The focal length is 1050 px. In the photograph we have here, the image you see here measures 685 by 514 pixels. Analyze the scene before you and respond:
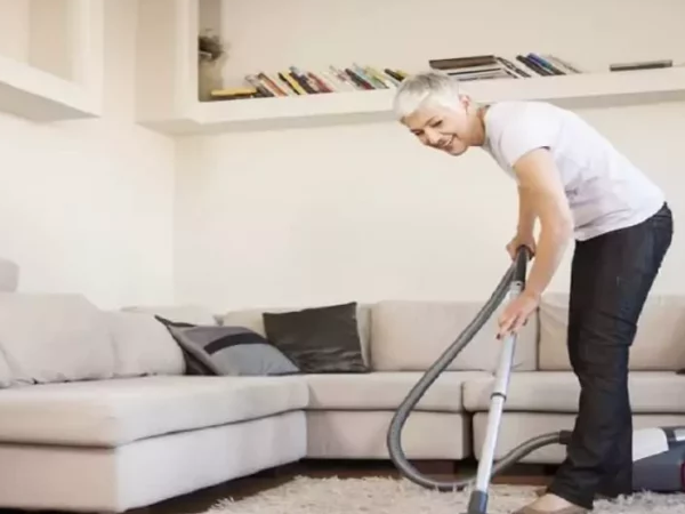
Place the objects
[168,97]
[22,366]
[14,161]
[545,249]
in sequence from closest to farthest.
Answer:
[545,249] → [22,366] → [14,161] → [168,97]

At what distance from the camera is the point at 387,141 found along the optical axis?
17.5ft

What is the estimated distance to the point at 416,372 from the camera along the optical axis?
4.47 metres

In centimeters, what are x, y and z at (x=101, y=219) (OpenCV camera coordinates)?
(-116, -18, 503)

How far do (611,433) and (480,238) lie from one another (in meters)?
2.49

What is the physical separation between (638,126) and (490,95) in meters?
0.72

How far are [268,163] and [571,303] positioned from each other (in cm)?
283

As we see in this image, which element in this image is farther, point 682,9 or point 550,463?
point 682,9

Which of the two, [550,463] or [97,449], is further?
[550,463]

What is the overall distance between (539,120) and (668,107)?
8.44ft

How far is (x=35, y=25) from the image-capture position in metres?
4.64

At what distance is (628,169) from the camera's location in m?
2.83

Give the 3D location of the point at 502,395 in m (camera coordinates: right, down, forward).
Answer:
(0.39, 0.34, 2.61)

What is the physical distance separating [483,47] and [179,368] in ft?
7.49

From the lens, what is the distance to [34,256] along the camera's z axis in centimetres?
451

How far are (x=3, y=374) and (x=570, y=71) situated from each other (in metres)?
3.09

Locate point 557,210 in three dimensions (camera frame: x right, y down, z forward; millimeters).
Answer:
(511, -110, 2517)

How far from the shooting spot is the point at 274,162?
18.0ft

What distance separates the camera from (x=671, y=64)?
487 cm

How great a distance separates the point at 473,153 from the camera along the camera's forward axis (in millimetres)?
5234

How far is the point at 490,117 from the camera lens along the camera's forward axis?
8.87ft

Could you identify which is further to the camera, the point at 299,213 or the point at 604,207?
the point at 299,213

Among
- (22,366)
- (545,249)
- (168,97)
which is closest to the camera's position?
(545,249)
